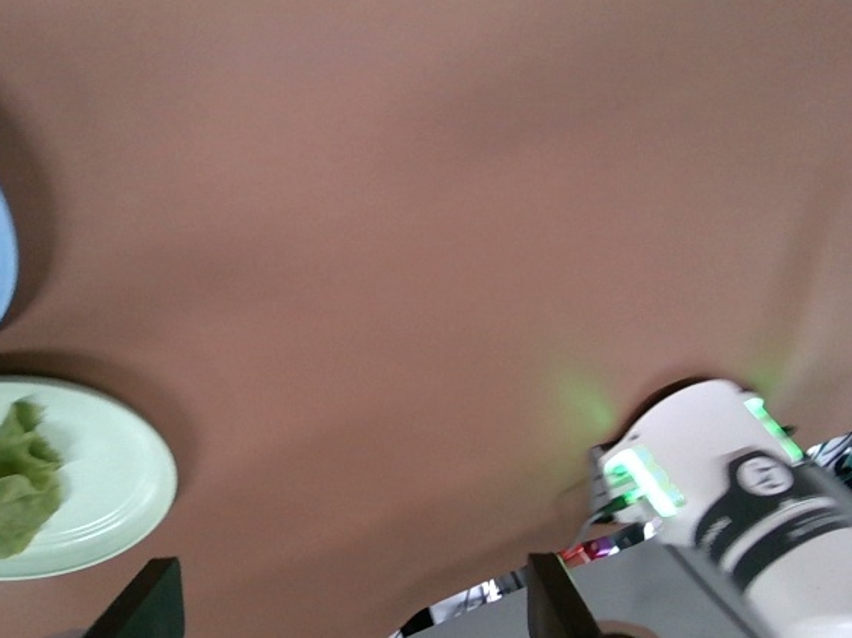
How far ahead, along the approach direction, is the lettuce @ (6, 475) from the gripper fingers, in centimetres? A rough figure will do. 22 cm
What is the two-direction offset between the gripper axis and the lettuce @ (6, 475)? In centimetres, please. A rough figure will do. left 25 cm, then down 5 cm
